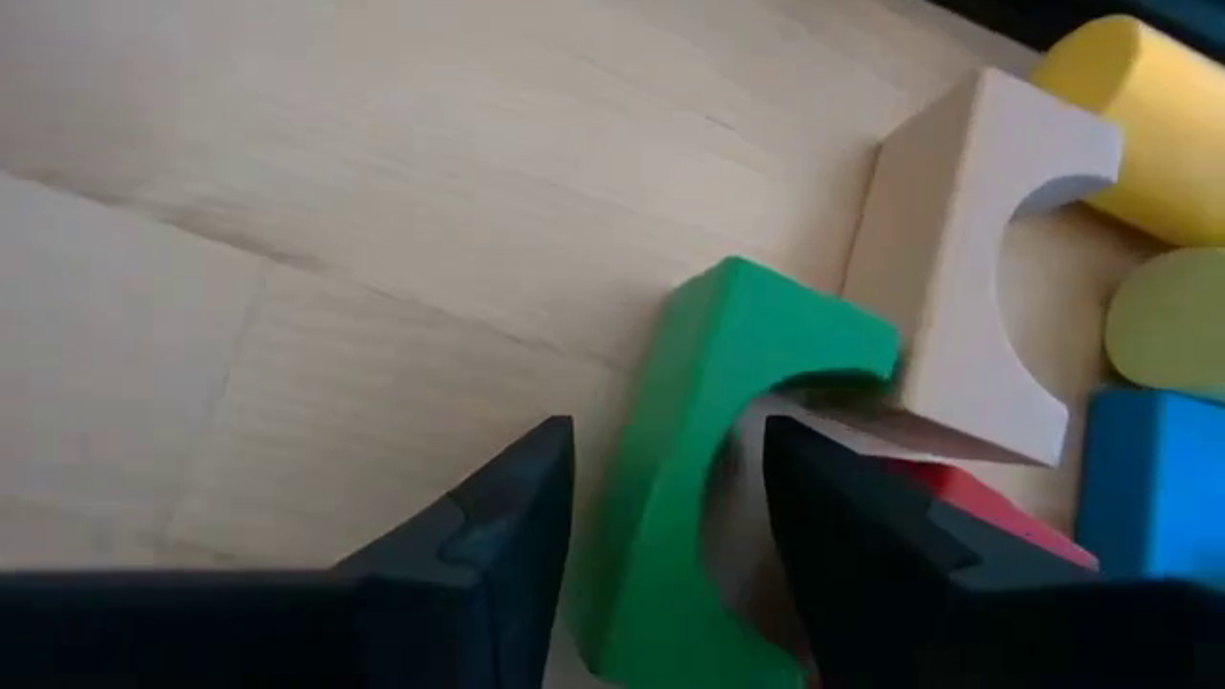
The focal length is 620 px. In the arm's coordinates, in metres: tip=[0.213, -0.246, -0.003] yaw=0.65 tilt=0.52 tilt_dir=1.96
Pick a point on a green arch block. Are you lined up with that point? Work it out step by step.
Green arch block: at (691, 477)
Where the gripper would land: (671, 447)
Offset right in the image ~ -0.002 m
Offset up in the image ~ -0.004 m
Image right, in the arm's axes = (cos(yaw), sin(yaw)) = (cos(0.65), sin(0.65)) = (0.796, 0.605)
Image up, in the arm's axes = (-sin(yaw), cos(yaw)) = (-0.605, 0.796)
Move = offset right * image right + offset up * image up = -0.002 * (0.796, 0.605) + (-0.004) * (-0.605, 0.796) = (0.001, -0.004) m
New position = tip + move = (0.213, -0.246) + (0.001, -0.004) = (0.214, -0.250) m
Length of the move = sqrt(0.001**2 + (-0.004)**2) = 0.004 m
Lined up (within 0.02 m)? 0.004 < 0.02, so yes
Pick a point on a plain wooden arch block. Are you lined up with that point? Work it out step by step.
Plain wooden arch block: at (967, 249)
Where the gripper would land: (671, 447)
Offset right in the image ~ 0.050 m
Offset up in the image ~ 0.034 m
Image right, in the arm's axes = (cos(yaw), sin(yaw)) = (cos(0.65), sin(0.65)) = (0.796, 0.605)
Image up, in the arm's axes = (-sin(yaw), cos(yaw)) = (-0.605, 0.796)
Move = offset right * image right + offset up * image up = 0.050 * (0.796, 0.605) + 0.034 * (-0.605, 0.796) = (0.019, 0.057) m
New position = tip + move = (0.213, -0.246) + (0.019, 0.057) = (0.232, -0.189) m
Length of the move = sqrt(0.019**2 + 0.057**2) = 0.060 m
Lined up (within 0.02 m)? 0.060 >= 0.02, so no
